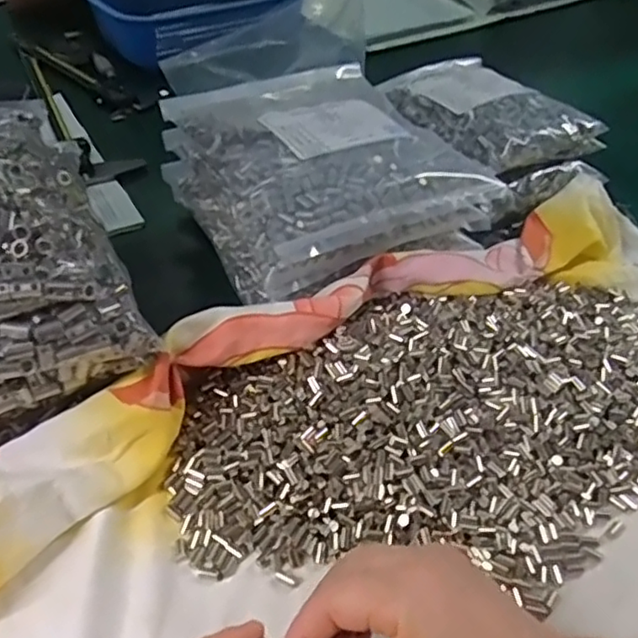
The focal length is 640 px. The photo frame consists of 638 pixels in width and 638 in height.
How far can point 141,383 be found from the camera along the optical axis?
1.262 ft

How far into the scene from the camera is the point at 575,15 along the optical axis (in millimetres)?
1242

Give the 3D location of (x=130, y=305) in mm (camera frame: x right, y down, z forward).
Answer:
(-110, -8, 372)

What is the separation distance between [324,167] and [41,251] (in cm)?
19.7

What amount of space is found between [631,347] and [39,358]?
0.396 meters

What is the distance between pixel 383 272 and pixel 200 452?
0.180 meters

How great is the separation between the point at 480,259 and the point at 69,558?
35.3 cm

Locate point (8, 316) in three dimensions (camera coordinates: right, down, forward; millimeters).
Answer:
(-160, -2, 331)

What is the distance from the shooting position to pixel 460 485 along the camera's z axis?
0.375m

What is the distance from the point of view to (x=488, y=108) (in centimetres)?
54.6

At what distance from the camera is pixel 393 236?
47.6cm

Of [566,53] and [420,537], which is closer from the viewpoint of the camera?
[420,537]

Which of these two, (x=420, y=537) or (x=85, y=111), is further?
(x=85, y=111)

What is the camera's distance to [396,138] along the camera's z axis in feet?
1.608

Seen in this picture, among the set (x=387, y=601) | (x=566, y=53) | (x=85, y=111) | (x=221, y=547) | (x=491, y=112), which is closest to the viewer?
(x=387, y=601)

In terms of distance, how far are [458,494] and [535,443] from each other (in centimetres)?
6.2

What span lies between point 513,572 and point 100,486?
22.9cm

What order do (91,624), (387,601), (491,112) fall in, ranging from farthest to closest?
(491,112)
(91,624)
(387,601)

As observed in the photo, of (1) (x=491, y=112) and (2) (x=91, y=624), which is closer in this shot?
(2) (x=91, y=624)

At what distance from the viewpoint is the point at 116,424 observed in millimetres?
366

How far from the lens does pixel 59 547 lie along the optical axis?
0.347m

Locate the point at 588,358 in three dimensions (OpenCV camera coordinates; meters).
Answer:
(0.185, 0.027, 0.439)

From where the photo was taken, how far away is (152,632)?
31.6cm
